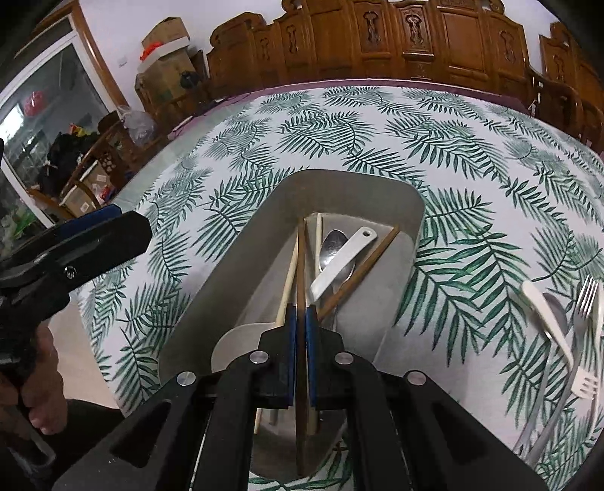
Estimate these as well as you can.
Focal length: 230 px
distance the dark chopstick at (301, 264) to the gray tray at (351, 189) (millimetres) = 78
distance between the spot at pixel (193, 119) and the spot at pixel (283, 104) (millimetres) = 1130
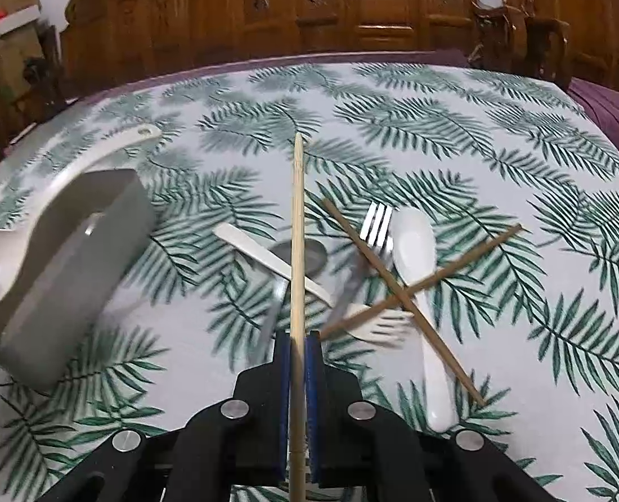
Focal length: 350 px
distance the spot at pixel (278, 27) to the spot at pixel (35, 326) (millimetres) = 1354
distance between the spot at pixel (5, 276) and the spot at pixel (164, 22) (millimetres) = 1598
